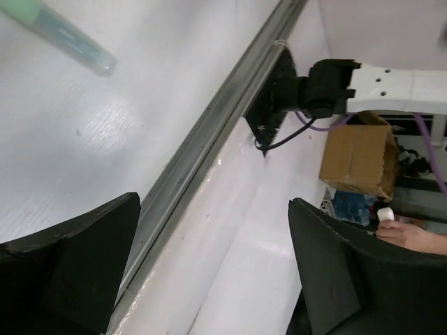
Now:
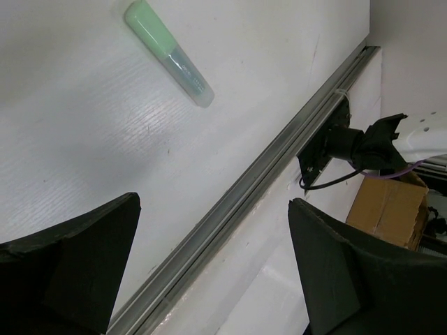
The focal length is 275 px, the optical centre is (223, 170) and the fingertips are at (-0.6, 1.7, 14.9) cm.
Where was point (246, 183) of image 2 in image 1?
[190, 154]
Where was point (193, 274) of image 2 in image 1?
[150, 259]
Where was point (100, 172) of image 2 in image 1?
out of view
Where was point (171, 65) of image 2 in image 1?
[44, 31]
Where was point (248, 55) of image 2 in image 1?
[152, 11]
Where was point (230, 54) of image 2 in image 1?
[127, 12]
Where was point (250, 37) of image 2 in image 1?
out of view
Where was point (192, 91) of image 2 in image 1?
[84, 58]
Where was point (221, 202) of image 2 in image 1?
[165, 180]
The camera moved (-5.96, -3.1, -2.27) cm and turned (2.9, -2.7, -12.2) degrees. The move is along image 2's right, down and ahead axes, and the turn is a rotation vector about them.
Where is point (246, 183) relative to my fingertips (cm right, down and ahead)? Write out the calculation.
Match in image 1: (190, 154)
Lens distortion: small
With the camera's turn undone = (190, 154) rotated by (-2.9, 2.7, 12.2) degrees = (206, 163)
Shift in x = 206 − 246 = -40 px
Pixels from centre = 206 − 223 = -17 px
Depth = (focal length × move right − pixels from centre × move ahead) ÷ shift = (275 × (-5.96) − (-17) × (-2.27)) ÷ (-40) = (-1639 − 38.59) ÷ (-40) = -1677.59 ÷ (-40) = 41.9 cm
Right of the camera = (x − centre x) × depth ÷ focal length = (246 − 223) × 41.9 ÷ 275 = 3.5 cm
Down from the camera = (y − centre y) × depth ÷ focal length = (183 − 170) × 41.9 ÷ 275 = 2.0 cm
Offset = (right, down, depth) − fingertips = (3.5, 2.0, 41.9) − (-0.6, 1.7, 14.9) = (4.1, 0.3, 27.0) cm
Between the fingers? no
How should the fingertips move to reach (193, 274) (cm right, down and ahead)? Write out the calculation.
Match in image 1: (150, 259)
Lens distortion: small
With the camera's turn undone = (150, 259) rotated by (-2.9, 2.7, 12.2) degrees = (144, 257)
Shift in x = 144 − 193 = -49 px
Pixels from centre = 144 − 223 = -79 px
Depth = (focal length × move right − pixels from centre × move ahead) ÷ shift = (275 × (-5.96) − (-79) × (-2.27)) ÷ (-49) = (-1639 − 179.33) ÷ (-49) = -1818.33 ÷ (-49) = 37.1 cm
Right of the camera ≈ -4.1 cm
Down from the camera ≈ 14.2 cm
Offset = (right, down, depth) − fingertips = (-4.1, 14.2, 37.1) − (-0.6, 1.7, 14.9) = (-3.5, 12.5, 22.2) cm
Between the fingers? no
